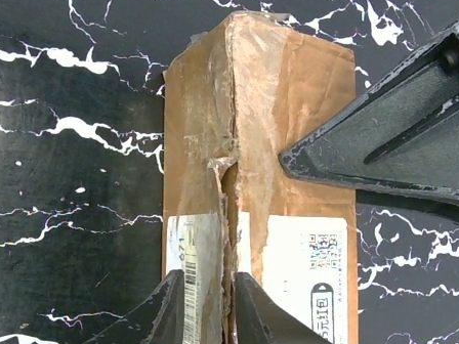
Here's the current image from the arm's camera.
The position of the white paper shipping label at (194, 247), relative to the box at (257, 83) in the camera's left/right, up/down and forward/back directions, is 0.027m to the left, 0.068m down and 0.017m forward.
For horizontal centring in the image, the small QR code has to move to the left.
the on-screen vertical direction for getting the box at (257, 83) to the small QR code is down
